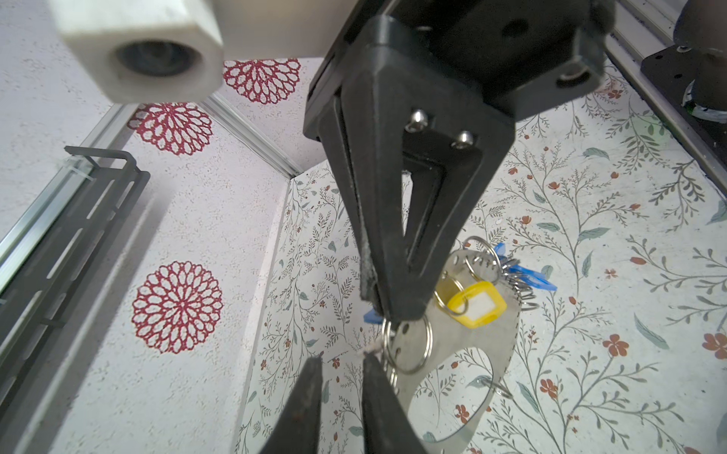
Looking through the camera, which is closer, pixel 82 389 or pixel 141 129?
pixel 82 389

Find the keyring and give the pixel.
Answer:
(464, 341)

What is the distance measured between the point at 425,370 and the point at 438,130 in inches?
3.35

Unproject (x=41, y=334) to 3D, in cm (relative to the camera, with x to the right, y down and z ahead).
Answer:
(-36.9, 12.7, 31.1)

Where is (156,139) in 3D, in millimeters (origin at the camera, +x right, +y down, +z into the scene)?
(-411, -179, 567)

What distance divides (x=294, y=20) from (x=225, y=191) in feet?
2.139

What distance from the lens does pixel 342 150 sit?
9.5cm

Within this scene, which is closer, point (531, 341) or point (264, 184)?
point (531, 341)

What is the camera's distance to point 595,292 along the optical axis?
0.905 feet

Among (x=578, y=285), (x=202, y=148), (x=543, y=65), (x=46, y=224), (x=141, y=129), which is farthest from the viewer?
(x=202, y=148)

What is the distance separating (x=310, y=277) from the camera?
564mm

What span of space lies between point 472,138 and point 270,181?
77.0 centimetres

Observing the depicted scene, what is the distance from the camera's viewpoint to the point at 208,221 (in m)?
0.614

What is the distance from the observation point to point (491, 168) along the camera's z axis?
3.70 inches

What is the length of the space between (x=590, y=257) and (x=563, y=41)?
32.5 centimetres

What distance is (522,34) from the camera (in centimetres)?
7.1

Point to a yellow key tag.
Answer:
[478, 305]

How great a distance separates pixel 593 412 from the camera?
0.242 meters

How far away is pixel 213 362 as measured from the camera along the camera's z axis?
544 mm
